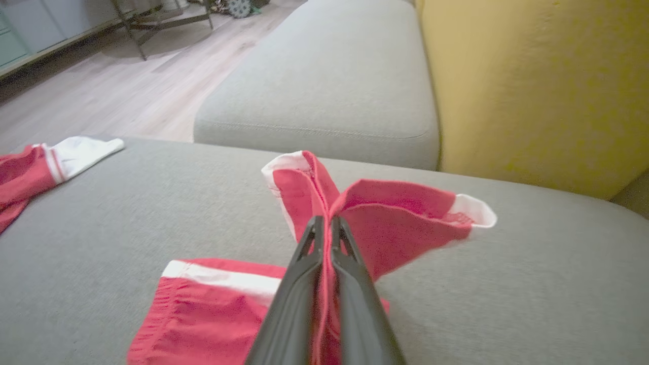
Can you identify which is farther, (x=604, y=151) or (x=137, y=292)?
(x=604, y=151)

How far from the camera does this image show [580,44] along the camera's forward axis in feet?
0.91

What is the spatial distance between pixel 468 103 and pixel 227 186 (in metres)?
0.42

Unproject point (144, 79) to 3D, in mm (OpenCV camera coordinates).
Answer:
(-1105, -752, 1489)

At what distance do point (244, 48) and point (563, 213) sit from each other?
79.40 inches

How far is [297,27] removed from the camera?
0.85 meters

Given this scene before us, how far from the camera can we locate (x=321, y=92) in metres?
0.55

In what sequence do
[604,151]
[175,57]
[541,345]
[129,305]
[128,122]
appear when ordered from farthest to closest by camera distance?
[175,57] → [128,122] → [604,151] → [129,305] → [541,345]

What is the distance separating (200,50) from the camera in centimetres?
175.5

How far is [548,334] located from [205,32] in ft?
8.69

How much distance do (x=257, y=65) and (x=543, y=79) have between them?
61.3 centimetres

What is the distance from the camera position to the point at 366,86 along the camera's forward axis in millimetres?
562

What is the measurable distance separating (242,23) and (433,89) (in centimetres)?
224.2

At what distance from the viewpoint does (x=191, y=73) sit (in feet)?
4.96

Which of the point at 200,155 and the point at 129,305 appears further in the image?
the point at 200,155

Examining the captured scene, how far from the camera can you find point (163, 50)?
5.884ft

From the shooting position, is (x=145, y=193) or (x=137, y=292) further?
(x=145, y=193)

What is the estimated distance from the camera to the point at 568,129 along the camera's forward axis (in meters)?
0.35

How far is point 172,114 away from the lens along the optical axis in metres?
1.21

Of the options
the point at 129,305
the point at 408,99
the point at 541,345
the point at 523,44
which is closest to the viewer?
the point at 541,345

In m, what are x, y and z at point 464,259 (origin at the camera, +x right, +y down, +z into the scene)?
(0.148, 0.061, 0.264)

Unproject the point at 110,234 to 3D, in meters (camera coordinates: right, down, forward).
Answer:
(-0.263, 0.039, 0.298)

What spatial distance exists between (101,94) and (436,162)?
1.84m
